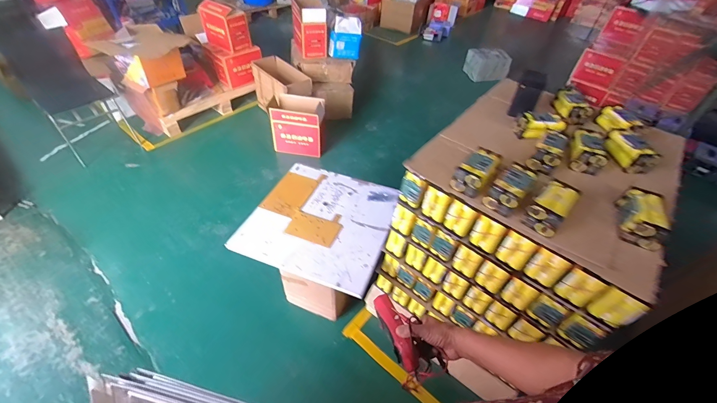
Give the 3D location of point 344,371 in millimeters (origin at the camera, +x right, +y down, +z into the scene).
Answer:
(-65, 790, 1462)

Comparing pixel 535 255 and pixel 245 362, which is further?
pixel 245 362

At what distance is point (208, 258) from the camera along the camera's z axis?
68.86 inches

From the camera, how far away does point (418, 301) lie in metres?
1.283

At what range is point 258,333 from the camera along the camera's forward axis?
1.450m

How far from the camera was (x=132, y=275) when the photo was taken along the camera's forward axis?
1.707 metres

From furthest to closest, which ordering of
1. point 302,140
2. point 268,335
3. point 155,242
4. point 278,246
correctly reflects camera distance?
point 302,140, point 155,242, point 268,335, point 278,246

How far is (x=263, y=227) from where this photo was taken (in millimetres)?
1361

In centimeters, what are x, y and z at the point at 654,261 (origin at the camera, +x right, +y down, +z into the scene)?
(71.6, 14.6, 76.2)

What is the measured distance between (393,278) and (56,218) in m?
2.069

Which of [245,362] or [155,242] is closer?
[245,362]

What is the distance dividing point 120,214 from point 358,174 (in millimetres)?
1578

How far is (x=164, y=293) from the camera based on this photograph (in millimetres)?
1650

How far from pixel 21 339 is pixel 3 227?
2.745 ft

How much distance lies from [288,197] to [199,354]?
813 mm

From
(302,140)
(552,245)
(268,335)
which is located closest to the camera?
(552,245)

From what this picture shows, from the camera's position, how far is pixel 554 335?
914mm

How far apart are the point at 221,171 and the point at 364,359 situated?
1.565 metres

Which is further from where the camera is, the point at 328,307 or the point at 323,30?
the point at 323,30

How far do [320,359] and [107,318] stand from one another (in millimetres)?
1050

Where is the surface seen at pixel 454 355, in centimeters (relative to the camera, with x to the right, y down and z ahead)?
(19.4, 31.2, 63.8)

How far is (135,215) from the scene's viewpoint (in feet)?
6.518

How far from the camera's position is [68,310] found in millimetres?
1516
